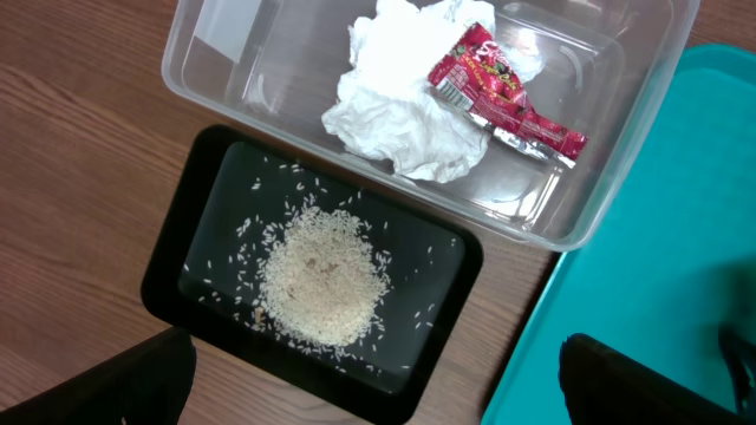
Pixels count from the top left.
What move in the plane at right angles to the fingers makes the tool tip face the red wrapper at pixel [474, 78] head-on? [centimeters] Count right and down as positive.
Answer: +8, -3
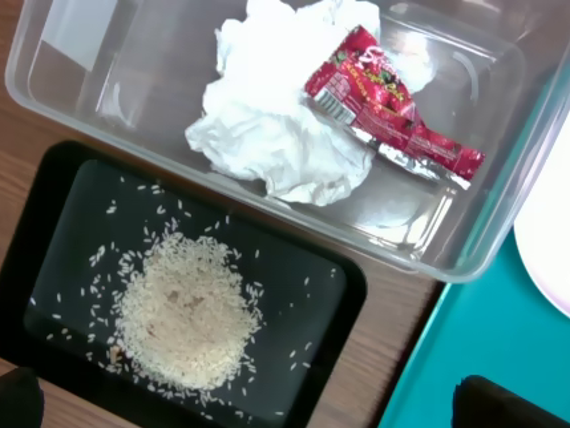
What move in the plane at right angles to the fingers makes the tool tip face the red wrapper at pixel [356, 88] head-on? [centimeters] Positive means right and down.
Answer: +8, -3
